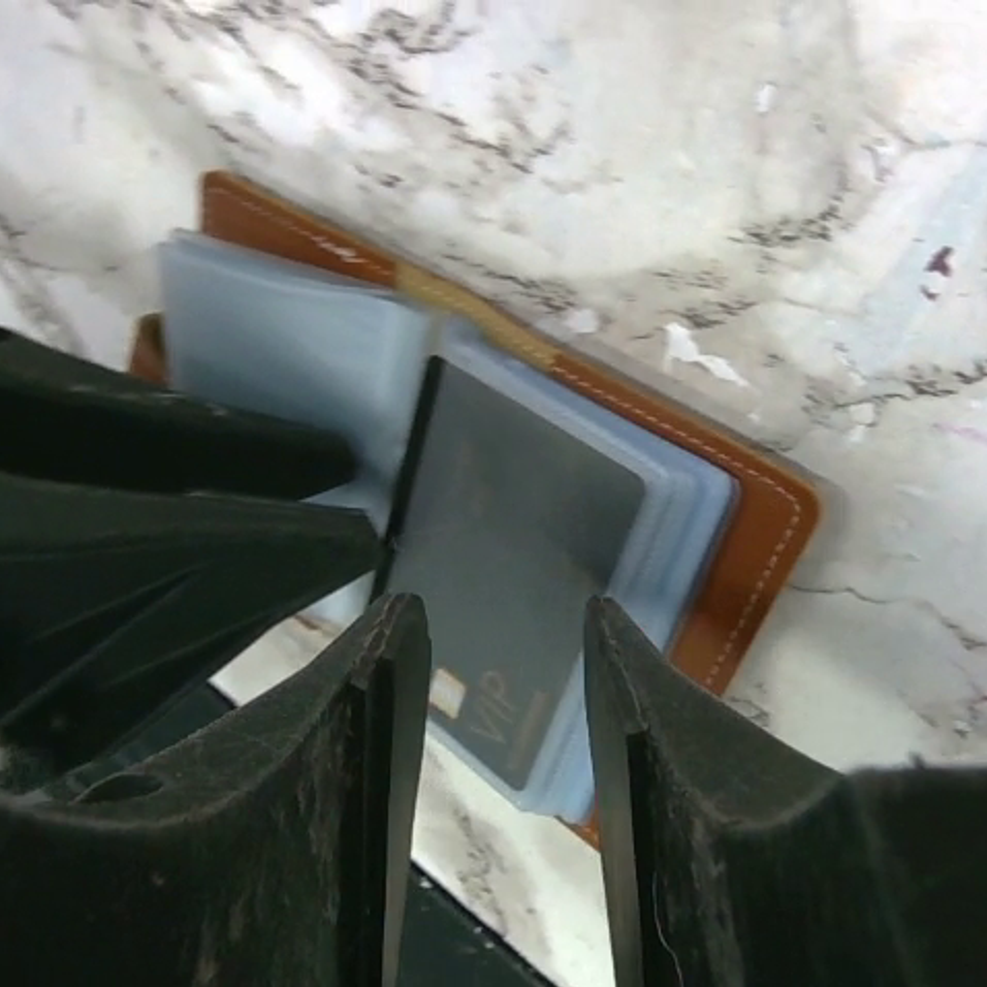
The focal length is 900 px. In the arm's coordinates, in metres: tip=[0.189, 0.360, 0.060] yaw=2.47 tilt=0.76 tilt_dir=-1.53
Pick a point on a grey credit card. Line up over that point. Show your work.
Grey credit card: at (525, 500)
Spot straight below the gripper: (589, 554)
Error right in the image ≈ -0.015 m
Error up in the image ≈ 0.008 m
Image right, in the arm's axes = (cos(yaw), sin(yaw)) = (cos(2.47), sin(2.47)) = (-0.783, 0.622)
Image up, in the arm's axes = (-sin(yaw), cos(yaw)) = (-0.622, -0.783)
Move = error right * image right + error up * image up = -0.015 * (-0.783, 0.622) + 0.008 * (-0.622, -0.783) = (0.007, -0.016) m
New position = tip + move = (0.189, 0.360) + (0.007, -0.016) = (0.196, 0.344) m
Distance to move = sqrt(0.007^2 + (-0.016)^2) = 0.017 m
Lined up to begin with (within 0.02 m)? 0.017 < 0.02, so yes
